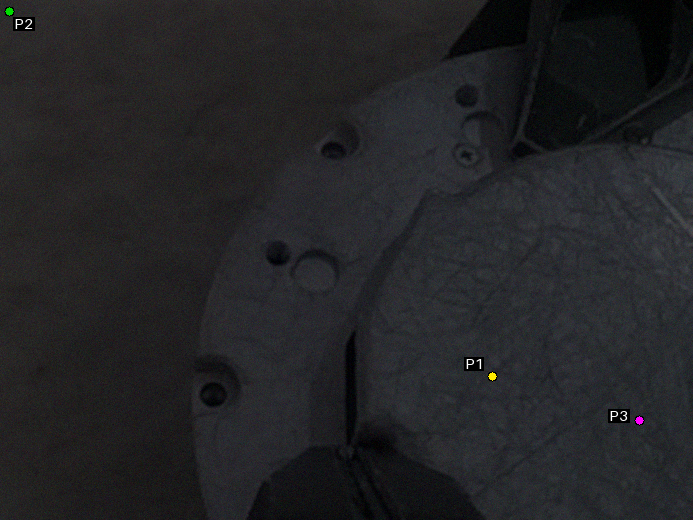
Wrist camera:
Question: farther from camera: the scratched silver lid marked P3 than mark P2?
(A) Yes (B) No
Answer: B

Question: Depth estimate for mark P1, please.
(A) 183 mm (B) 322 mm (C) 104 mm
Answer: C

